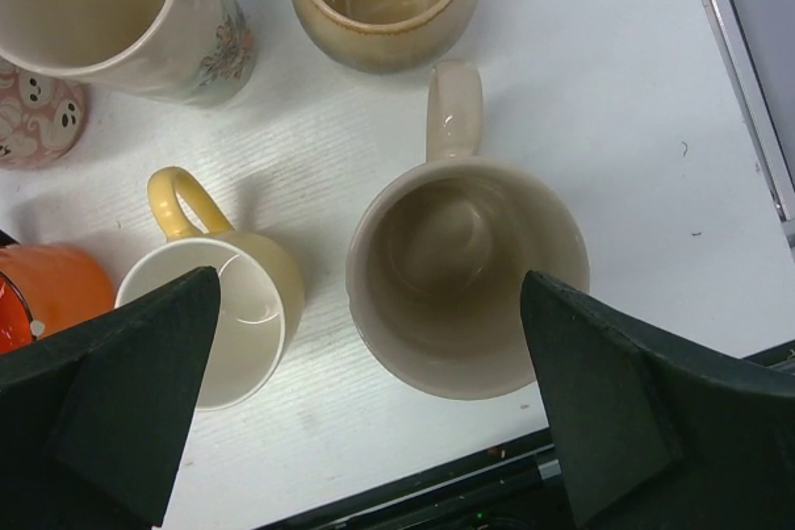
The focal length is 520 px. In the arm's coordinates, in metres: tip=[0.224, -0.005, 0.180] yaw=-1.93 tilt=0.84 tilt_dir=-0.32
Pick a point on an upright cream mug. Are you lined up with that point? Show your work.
Upright cream mug: at (467, 279)
Spot straight below the gripper: (377, 253)
Gap right in the image ≈ 0.051 m
Gap up in the image ≈ -0.029 m
Image right, in the arm's axes = (cos(yaw), sin(yaw)) = (cos(-1.93), sin(-1.93)) = (-0.352, -0.936)
Image up, in the arm's axes = (-sin(yaw), cos(yaw)) = (0.936, -0.352)
Move = gap right × image right + gap up × image up = 0.051 × (-0.352, -0.936) + (-0.029) × (0.936, -0.352) = (-0.045, -0.038) m
Target = tip + move = (0.224, -0.005) + (-0.045, -0.038) = (0.179, -0.043) m
Length of the move = √((-0.045)² + (-0.038)²) = 0.059 m
Lined up (within 0.02 m)? 0.059 ≥ 0.02, so no
